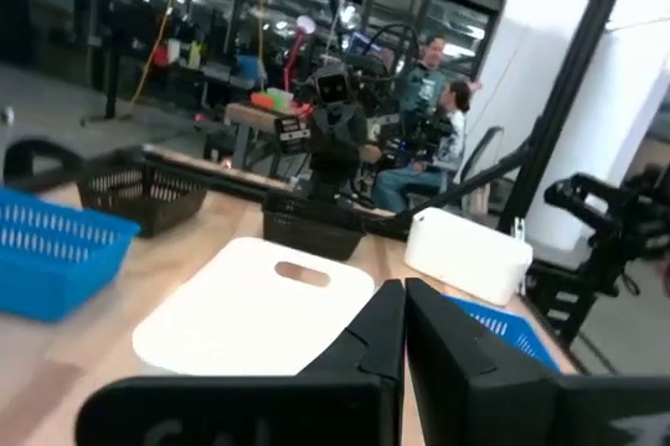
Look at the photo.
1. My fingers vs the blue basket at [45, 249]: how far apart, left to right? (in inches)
Left: 13.0 in
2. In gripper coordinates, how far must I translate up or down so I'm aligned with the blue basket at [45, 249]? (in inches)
Down: 4.0 in
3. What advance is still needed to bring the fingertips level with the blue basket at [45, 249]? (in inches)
10.5 in
